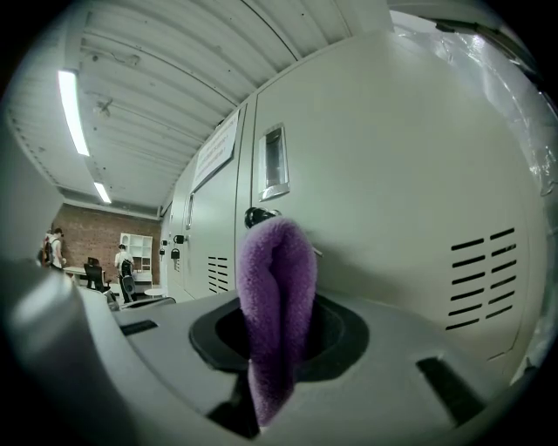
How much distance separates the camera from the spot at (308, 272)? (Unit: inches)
2.8
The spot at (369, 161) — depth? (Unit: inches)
3.4
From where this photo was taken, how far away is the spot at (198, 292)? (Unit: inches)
9.0
